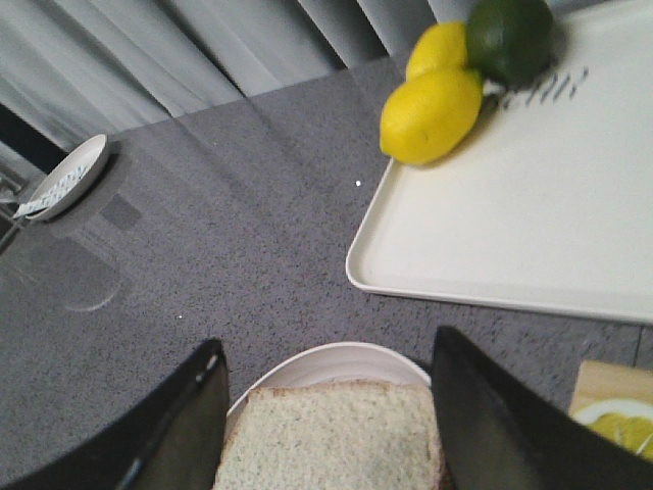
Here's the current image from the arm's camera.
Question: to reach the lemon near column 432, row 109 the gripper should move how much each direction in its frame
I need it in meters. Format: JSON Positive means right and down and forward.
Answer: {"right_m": 0.078, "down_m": -0.024, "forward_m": 0.297}

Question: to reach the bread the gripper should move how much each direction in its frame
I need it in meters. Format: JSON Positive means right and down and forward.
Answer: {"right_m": 0.009, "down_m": 0.120, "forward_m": 0.113}

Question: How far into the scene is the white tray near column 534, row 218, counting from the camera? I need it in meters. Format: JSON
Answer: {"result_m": 0.333}

